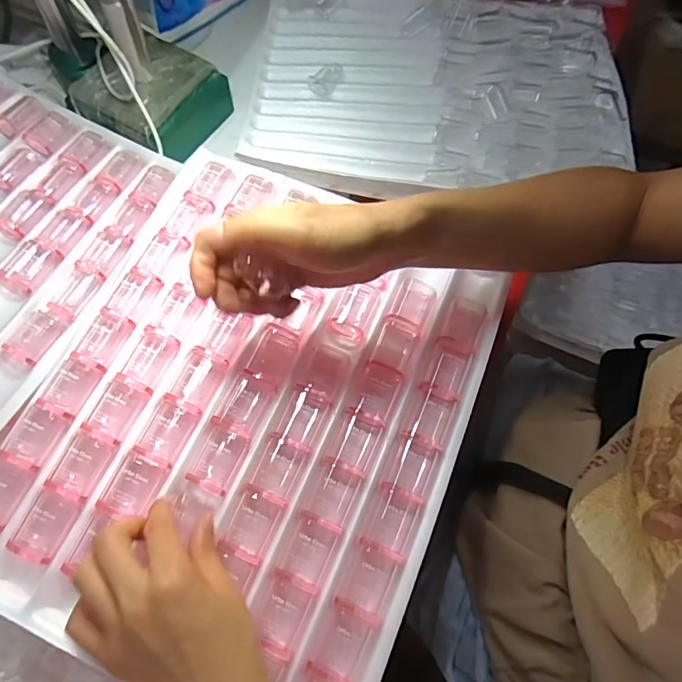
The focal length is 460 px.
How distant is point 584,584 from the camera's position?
0.901 ft

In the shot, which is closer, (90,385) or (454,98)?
(90,385)

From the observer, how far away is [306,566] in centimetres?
29.6

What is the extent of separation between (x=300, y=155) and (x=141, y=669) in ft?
1.436

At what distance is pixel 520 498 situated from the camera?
0.371m

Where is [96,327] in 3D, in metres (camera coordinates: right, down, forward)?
(-0.189, -0.009, 0.345)

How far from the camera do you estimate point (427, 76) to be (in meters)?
0.531

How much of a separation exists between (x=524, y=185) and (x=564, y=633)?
31.0 cm

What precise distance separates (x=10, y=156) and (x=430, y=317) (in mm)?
429

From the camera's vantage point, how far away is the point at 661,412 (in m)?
0.281

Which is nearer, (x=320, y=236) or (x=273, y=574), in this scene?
(x=320, y=236)

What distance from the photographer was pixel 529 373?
19.76 inches

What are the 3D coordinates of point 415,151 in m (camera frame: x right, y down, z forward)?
(0.072, -0.187, 0.488)

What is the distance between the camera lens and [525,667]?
0.335m

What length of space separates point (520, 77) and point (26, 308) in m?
0.538

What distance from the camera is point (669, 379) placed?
288mm

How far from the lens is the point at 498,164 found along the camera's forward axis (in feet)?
1.556

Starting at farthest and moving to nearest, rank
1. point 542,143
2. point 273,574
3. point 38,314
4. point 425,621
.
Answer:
point 542,143
point 425,621
point 38,314
point 273,574

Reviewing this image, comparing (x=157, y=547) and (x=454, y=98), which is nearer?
(x=157, y=547)

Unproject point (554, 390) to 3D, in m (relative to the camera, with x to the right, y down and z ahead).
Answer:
(0.211, 0.052, 0.472)

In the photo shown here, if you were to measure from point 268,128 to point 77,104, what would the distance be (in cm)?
20.7

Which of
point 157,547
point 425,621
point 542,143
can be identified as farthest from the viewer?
point 542,143

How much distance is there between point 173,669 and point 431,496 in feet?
0.617
